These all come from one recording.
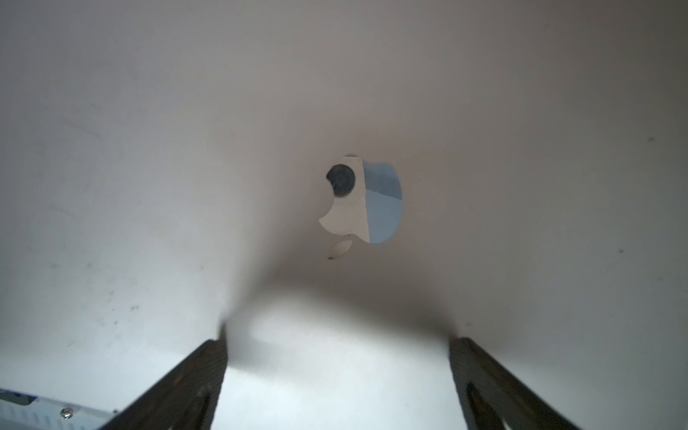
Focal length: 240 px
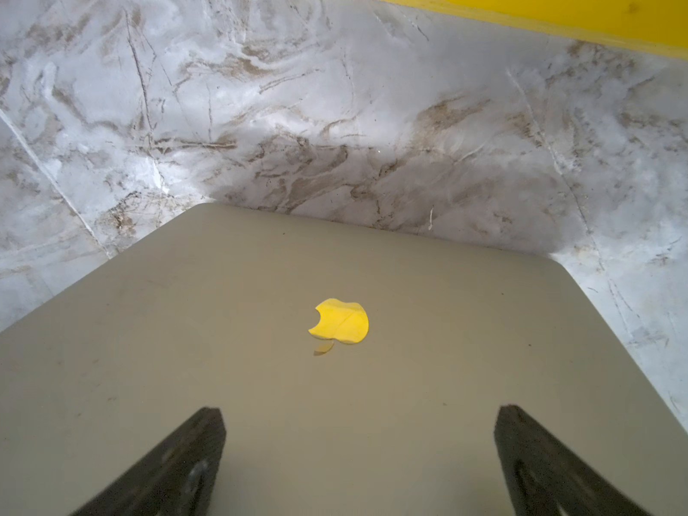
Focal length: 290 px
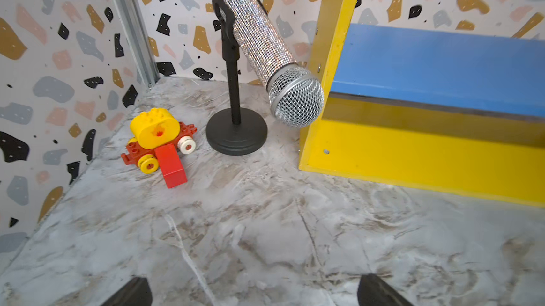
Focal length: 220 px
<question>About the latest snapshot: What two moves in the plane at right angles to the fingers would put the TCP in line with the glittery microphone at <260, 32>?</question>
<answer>Right 0.005 meters / up 0.101 meters</answer>
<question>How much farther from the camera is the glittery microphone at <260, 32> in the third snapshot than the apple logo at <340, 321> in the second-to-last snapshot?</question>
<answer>0.058 meters</answer>
